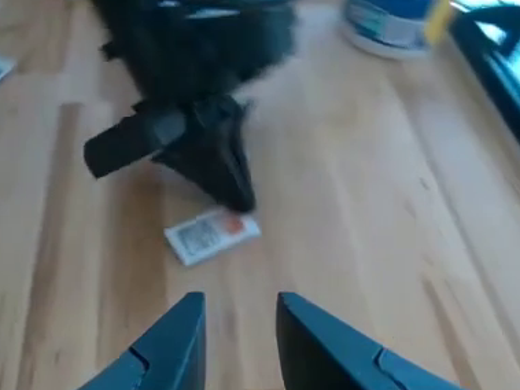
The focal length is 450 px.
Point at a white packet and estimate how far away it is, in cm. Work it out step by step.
Location: (213, 238)
Endpoints: (204, 213), (220, 250)
Size in the image = √((220 - 204)² + (250 - 213)²) = 40 px
True size ≈ 3.1 cm
Depth = focal length · true size / size in the image = 450 · 3.1 / 40 = 34.9 cm
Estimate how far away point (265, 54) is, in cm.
25.9
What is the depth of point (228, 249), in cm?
31.5
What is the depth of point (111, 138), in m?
0.24
